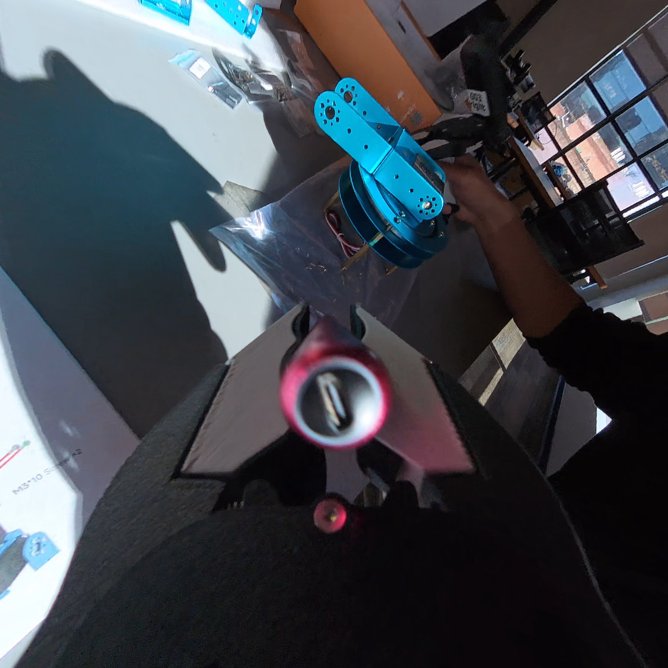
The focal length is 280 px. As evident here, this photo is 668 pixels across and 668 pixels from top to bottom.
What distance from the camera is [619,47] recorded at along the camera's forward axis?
13.292 ft

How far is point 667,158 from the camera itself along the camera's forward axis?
4130mm

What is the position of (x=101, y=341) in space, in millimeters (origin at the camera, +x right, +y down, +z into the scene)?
(-123, 4, 148)

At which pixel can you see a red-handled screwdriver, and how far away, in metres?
(336, 390), 0.065 metres

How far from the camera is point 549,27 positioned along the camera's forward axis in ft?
14.32

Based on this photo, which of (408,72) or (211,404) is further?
(408,72)

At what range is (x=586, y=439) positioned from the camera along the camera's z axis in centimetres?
209.1

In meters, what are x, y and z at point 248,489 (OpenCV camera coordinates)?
(-0.018, 0.032, 0.058)

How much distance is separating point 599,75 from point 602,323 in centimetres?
662.6

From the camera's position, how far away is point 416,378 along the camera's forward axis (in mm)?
88

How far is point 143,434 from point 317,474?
10.8 cm

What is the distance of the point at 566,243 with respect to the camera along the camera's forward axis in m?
1.87

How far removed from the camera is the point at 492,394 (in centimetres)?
200.8

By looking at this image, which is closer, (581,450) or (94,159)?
(94,159)

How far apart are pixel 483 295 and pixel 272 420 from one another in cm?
51.3

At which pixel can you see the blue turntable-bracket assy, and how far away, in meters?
[390,188], 0.221 meters

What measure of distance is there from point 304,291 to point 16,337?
17.2 centimetres

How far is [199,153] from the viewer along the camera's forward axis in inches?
9.13

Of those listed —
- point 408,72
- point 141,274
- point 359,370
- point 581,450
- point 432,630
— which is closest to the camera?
point 432,630
